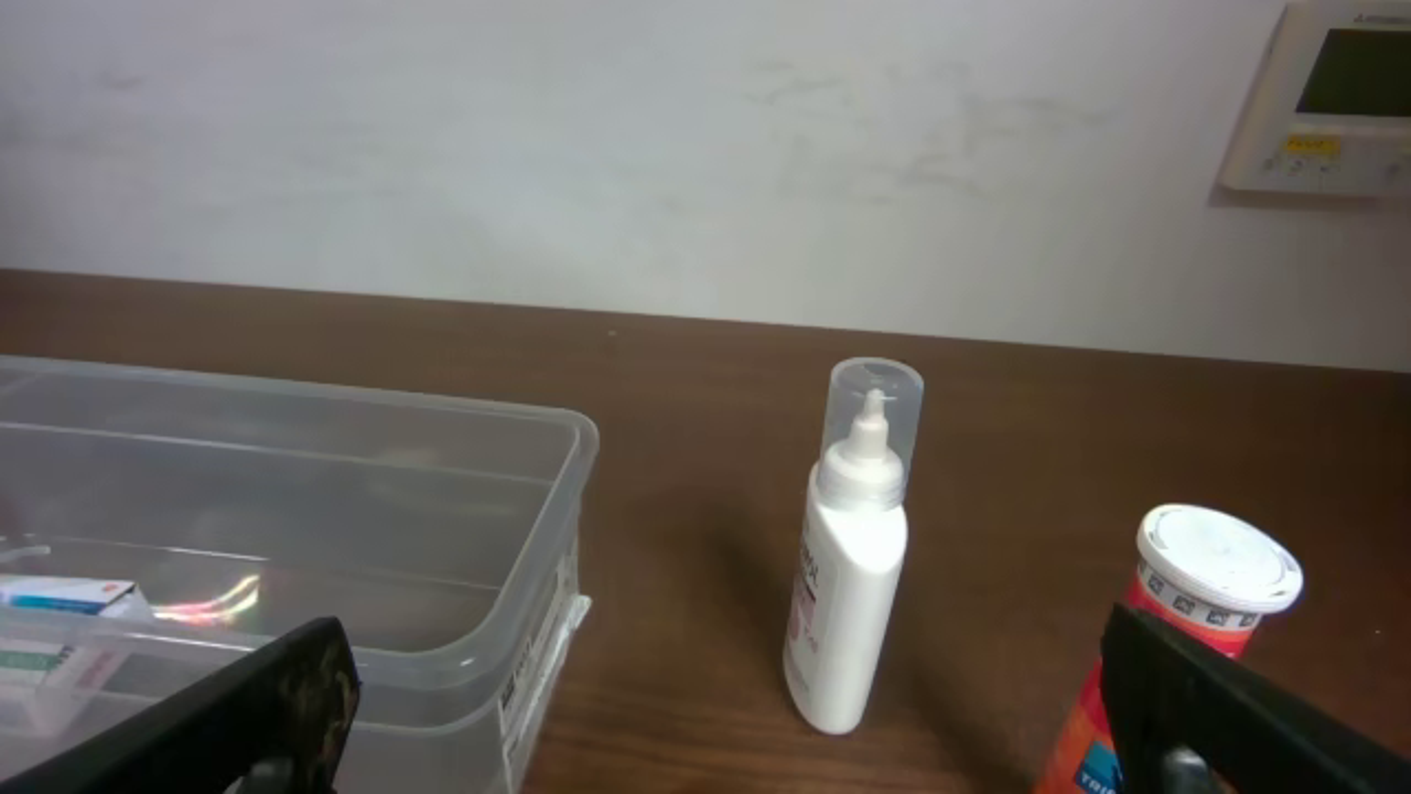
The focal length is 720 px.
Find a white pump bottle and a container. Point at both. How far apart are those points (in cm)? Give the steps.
White pump bottle: pixel (849, 561), depth ≈ 23.4 cm
Container: pixel (521, 477), depth ≈ 29.9 cm
Difference across the image ≈ 12.5 cm
Depth difference = 29.9 - 23.4 = 6.5 cm
Straight-line distance = √(difference across the image² + depth difference²) = √(12.5² + 6.5²) = 14.1 cm
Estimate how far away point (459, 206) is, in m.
0.607
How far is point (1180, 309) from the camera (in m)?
0.593
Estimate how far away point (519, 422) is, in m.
0.287
